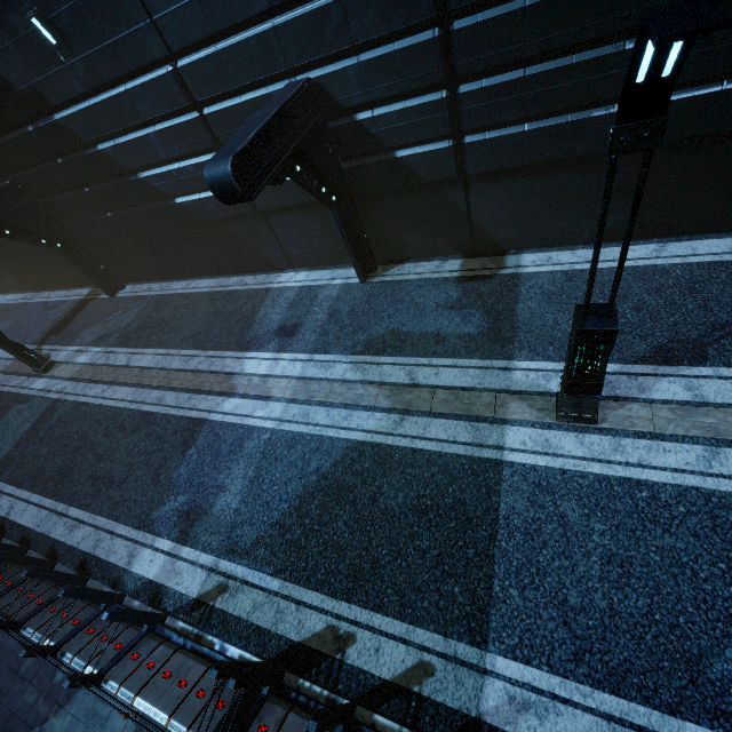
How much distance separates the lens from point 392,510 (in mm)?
6574

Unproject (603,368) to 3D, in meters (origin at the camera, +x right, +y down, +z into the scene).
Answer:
(3.56, 0.04, 5.48)

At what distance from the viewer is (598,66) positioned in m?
6.25

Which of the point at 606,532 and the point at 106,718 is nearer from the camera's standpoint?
the point at 606,532

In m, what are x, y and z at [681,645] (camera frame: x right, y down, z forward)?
(3.86, 3.43, 4.48)

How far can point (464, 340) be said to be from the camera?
842 cm

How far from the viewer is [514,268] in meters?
9.34

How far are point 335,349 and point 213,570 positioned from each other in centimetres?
547

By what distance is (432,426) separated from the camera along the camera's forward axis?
7355mm

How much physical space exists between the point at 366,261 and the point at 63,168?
33.4 feet

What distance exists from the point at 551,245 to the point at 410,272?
145 inches

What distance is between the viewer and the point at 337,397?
8539mm

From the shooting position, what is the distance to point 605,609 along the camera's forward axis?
4898 millimetres

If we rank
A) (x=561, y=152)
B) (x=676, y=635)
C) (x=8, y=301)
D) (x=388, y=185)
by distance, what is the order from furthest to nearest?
(x=8, y=301) → (x=388, y=185) → (x=561, y=152) → (x=676, y=635)

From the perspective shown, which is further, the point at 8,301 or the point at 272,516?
the point at 8,301

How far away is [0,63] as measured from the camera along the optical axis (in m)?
9.56

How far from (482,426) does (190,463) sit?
6758 mm

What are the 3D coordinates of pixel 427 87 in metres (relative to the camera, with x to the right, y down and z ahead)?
(1.21, -5.50, 7.23)

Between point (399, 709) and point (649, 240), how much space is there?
1035 cm

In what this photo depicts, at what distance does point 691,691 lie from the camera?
13.9 ft

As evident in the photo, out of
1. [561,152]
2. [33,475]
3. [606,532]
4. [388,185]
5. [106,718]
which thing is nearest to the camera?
[606,532]

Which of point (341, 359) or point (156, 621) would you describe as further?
point (341, 359)

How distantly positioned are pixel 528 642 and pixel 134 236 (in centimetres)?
1634
